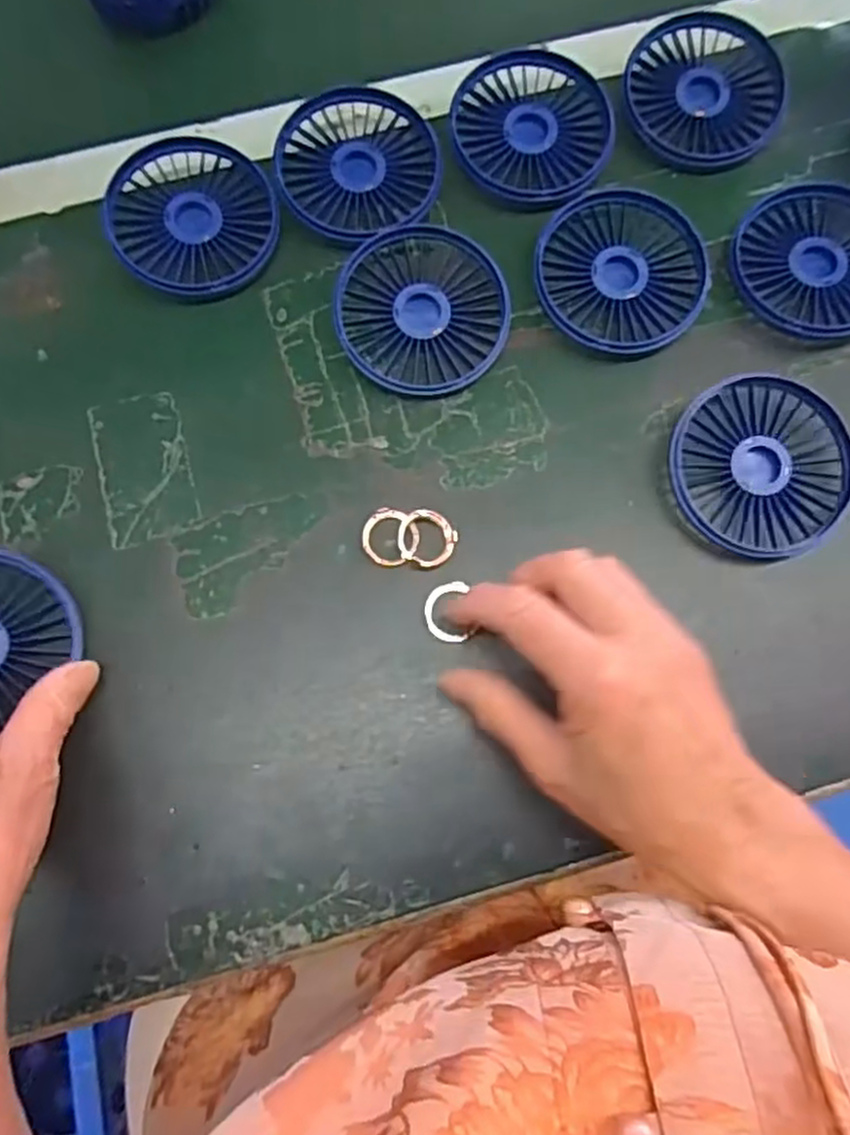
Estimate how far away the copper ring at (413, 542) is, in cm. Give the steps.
Endpoints: (397, 539), (458, 539)
True size ≈ 3.0 cm
Size in pixels = 458 − 397 = 61 px
Focal length ≈ 750 px
Distance from the camera = focal length × true size ÷ size in pixels = 750 × 3.0 ÷ 61 = 36.9 cm
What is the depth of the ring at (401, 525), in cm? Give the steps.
Endpoints: (389, 508), (389, 568)
True size ≈ 2.9 cm
Size in pixels = 568 − 508 = 60 px
Distance from the camera = focal length × true size ÷ size in pixels = 750 × 2.9 ÷ 60 = 36.2 cm
